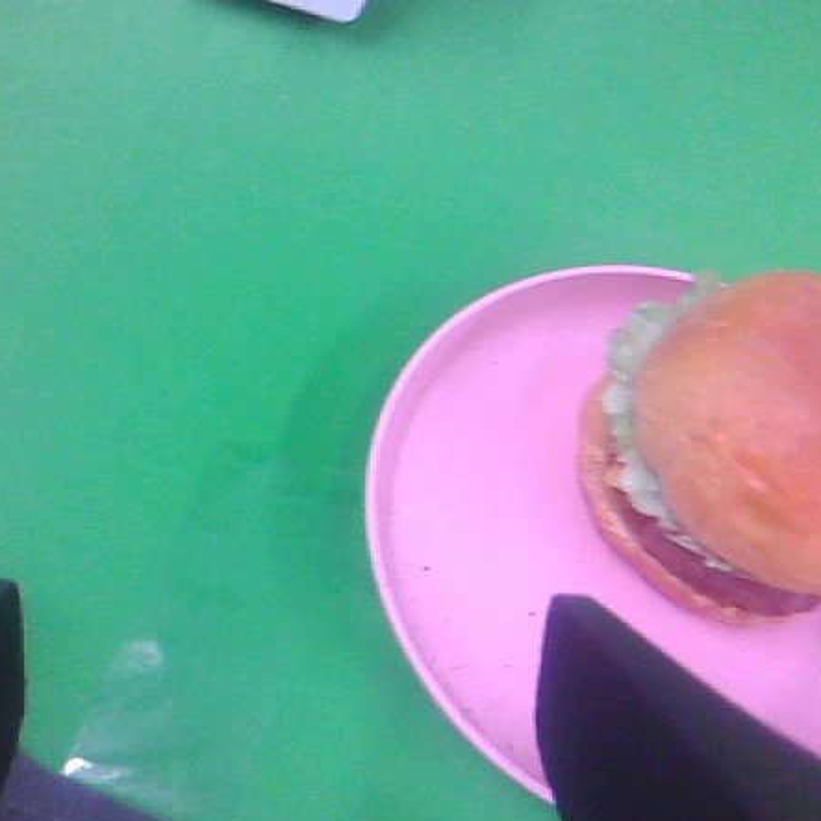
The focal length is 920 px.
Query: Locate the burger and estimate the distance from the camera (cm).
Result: <755, 436>, 25.3cm
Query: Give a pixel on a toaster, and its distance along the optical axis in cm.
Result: I can't see the toaster here.
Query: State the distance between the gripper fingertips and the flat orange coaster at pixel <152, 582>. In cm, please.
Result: I don't see a flat orange coaster.
